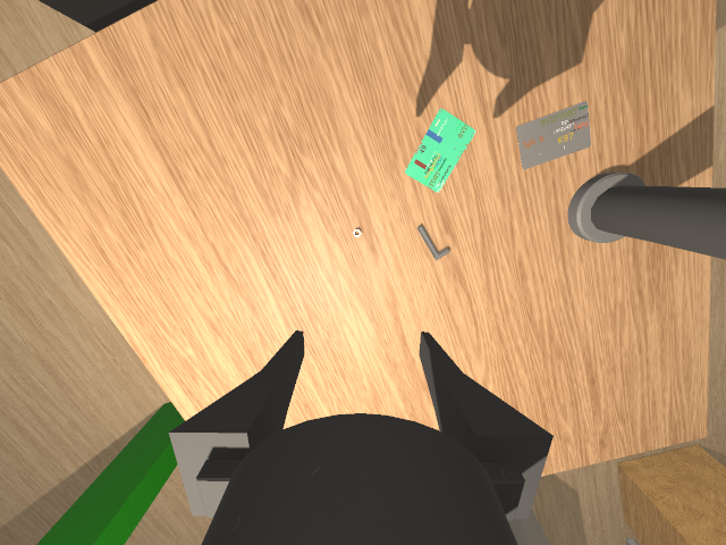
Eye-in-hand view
From the viewpoint of this photo, the spot at pixel [82, 443] is 54 inches away.
The distance between the lens and the spot at pixel [494, 344] is 17 inches.
From the camera's viewpoint, the closer of the spot at pixel [509, 215] and the spot at pixel [125, 349] is the spot at pixel [509, 215].
